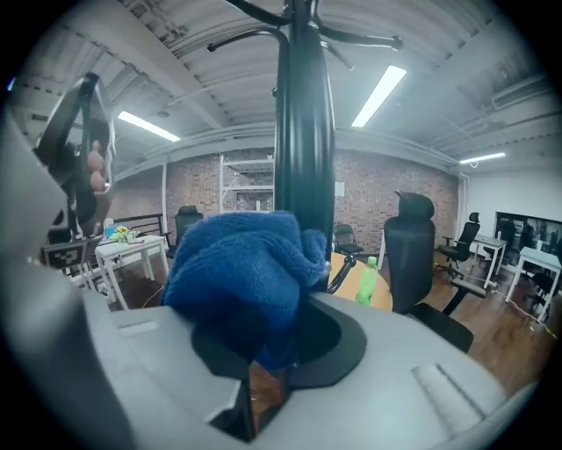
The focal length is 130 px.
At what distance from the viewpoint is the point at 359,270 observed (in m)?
0.755

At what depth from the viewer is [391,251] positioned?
0.554 meters

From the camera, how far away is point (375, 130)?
1899 millimetres

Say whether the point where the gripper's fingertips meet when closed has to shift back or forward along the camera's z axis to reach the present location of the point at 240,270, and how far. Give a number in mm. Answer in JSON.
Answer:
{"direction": "back", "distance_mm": 46}

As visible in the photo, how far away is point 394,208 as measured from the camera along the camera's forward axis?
2.529 meters

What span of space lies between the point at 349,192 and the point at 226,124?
2877mm

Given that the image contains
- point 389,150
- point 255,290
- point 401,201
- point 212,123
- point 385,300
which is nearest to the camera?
point 255,290

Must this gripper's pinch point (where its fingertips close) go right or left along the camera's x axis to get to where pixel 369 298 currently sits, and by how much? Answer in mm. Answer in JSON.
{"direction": "right", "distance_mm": 346}

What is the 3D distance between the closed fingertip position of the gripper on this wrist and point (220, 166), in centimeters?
248.5

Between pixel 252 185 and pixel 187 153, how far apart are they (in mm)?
2014

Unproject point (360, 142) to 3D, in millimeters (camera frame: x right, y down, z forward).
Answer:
(1641, -1728, 2362)

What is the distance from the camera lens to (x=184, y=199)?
2.920 metres

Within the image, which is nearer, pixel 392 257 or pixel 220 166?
pixel 392 257

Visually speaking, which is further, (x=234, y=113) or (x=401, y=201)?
(x=234, y=113)

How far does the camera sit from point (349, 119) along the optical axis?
2.070 m

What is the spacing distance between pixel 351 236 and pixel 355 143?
200.8 centimetres

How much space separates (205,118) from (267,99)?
3.561ft

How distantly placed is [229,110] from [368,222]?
367.3 cm

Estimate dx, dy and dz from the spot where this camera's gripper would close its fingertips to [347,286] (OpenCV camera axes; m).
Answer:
(0.327, 0.267, 0.491)

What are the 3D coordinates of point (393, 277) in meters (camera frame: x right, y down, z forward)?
(0.530, 0.259, 0.507)

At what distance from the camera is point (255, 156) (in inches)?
103.96

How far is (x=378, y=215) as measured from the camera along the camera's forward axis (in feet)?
8.528

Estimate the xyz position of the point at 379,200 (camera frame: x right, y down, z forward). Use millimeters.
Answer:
(2114, -500, 2543)

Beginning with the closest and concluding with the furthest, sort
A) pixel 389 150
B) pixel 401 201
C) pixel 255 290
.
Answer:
pixel 255 290, pixel 401 201, pixel 389 150

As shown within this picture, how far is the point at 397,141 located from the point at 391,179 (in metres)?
0.855

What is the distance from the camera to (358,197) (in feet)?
8.476

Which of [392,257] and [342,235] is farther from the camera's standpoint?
[342,235]
